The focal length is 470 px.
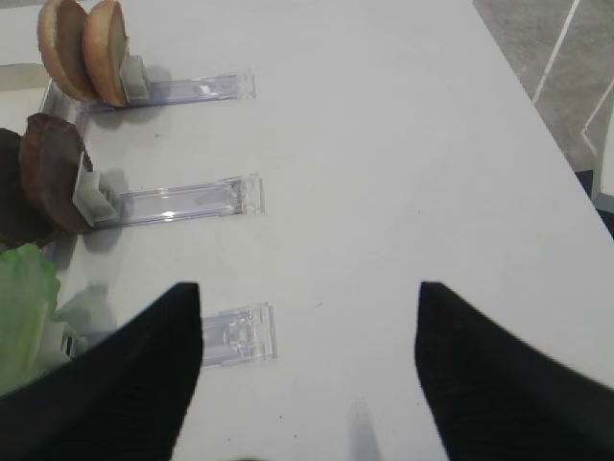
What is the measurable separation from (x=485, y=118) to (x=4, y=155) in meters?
0.396

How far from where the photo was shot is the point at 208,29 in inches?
20.91

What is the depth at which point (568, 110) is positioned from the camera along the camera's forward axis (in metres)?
1.585

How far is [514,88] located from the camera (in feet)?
1.565

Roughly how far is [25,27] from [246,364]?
474 millimetres

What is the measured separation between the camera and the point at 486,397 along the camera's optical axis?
0.269ft

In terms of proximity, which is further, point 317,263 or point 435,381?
point 317,263

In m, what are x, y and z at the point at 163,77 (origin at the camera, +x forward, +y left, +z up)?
(0.479, 0.149, 0.141)

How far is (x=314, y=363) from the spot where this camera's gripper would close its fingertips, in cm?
19.4

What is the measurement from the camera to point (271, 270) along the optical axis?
34.4 centimetres

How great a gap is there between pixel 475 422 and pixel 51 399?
0.235 feet

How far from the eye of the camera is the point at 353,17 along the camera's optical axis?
1.793 ft

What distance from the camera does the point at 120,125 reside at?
43.2 cm

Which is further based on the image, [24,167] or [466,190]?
[466,190]

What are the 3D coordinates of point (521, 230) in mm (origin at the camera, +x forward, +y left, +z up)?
(373, -168, -11)

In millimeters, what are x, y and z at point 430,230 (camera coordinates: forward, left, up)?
(369, -95, -12)

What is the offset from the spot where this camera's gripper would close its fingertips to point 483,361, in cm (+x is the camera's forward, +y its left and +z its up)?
(-3.9, -3.1, -0.1)

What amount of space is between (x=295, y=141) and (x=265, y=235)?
0.109 metres

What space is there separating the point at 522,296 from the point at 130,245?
29.0cm

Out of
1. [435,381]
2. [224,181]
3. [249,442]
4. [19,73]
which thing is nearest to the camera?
[435,381]

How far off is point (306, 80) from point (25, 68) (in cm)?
27.1

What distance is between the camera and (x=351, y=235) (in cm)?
36.4

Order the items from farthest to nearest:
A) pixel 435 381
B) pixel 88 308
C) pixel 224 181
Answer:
1. pixel 224 181
2. pixel 88 308
3. pixel 435 381

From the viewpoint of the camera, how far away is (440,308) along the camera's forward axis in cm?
10.4

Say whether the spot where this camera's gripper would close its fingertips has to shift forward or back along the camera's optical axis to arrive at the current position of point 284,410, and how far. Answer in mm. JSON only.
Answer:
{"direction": "forward", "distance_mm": 165}

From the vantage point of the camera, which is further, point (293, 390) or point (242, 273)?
point (242, 273)

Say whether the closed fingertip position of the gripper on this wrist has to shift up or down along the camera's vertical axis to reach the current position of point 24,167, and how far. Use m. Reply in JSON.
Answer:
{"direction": "up", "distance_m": 0.055}
